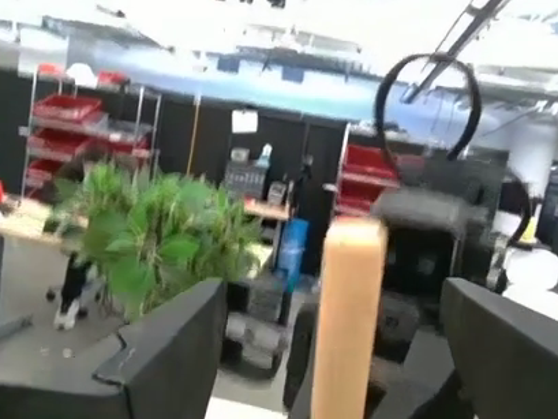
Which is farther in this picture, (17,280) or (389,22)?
(389,22)

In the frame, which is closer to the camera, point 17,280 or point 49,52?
point 17,280

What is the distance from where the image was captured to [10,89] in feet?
16.42

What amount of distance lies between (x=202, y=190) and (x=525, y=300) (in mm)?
3836

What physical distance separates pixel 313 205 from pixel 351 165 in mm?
586

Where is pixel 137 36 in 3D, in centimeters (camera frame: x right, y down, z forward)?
(-163.6, -200.1, 522.9)

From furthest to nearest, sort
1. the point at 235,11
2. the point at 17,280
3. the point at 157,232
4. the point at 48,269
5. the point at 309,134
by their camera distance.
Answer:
the point at 309,134 → the point at 235,11 → the point at 48,269 → the point at 17,280 → the point at 157,232

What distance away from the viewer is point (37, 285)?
346.1cm

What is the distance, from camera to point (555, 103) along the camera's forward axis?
199.38 inches

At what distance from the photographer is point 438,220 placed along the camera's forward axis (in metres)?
0.20

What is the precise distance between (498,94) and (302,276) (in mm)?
3124

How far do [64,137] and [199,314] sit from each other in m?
5.37

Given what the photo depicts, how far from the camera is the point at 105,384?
0.198ft

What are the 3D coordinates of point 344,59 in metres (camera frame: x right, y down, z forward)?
(0.733, -1.667, 4.943)

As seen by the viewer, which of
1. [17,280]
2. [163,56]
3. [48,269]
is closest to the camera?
[17,280]

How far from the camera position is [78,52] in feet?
17.31

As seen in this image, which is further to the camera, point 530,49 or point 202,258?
point 530,49

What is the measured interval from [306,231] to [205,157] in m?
1.41

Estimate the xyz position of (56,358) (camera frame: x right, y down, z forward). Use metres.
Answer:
(-1.245, 0.836, 2.484)

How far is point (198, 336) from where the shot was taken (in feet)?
0.28

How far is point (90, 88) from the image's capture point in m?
4.99

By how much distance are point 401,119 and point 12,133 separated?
14.281ft

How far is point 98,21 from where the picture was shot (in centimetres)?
509.2
